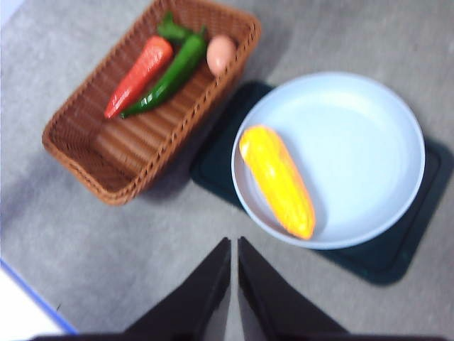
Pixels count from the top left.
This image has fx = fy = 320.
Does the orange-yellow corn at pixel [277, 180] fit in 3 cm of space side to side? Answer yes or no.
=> No.
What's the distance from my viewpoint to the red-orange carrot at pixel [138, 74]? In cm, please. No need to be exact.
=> 45 cm or so.
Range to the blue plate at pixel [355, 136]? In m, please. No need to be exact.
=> The camera is 0.37 m from the blue plate at pixel [355, 136].
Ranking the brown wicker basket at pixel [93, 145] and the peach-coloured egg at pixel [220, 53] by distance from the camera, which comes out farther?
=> The brown wicker basket is the farther one.
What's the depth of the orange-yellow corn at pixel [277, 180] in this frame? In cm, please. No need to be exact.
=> The orange-yellow corn at pixel [277, 180] sits about 34 cm away.
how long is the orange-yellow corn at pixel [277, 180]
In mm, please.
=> close to 137 mm
